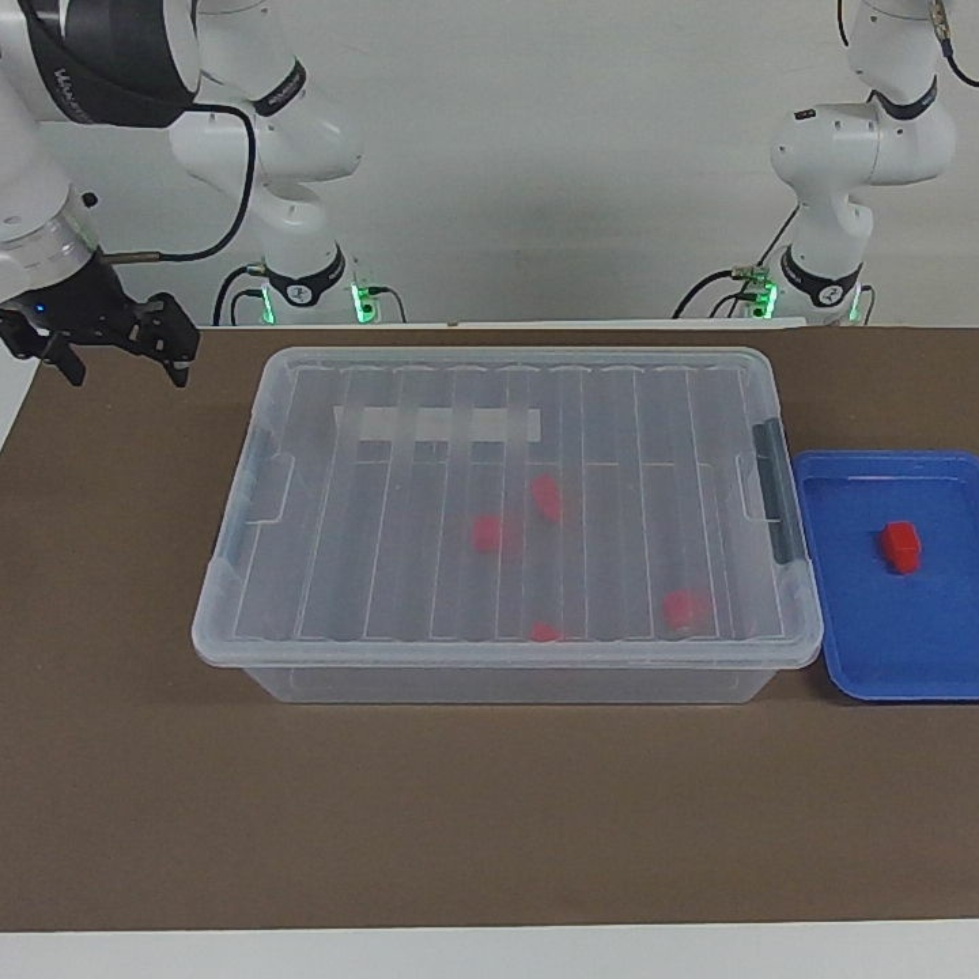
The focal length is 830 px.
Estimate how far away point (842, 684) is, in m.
0.908
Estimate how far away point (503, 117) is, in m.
1.630
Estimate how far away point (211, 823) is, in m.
0.831
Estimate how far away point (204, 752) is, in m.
0.874
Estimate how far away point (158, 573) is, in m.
0.993
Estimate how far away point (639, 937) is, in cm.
77.8
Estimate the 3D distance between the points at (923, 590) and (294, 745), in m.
0.736
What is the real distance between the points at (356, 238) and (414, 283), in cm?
16.6
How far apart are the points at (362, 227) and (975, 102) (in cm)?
128.3
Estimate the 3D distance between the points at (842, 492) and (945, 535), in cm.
13.4
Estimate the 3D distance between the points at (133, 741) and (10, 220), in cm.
56.4
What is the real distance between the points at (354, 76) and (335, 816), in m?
1.322
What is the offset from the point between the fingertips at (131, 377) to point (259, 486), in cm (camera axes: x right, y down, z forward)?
8.0, 9.9, 9.9
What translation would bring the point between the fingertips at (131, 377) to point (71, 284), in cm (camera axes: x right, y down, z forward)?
3.6, -4.7, -15.3
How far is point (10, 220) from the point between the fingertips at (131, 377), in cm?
23.5
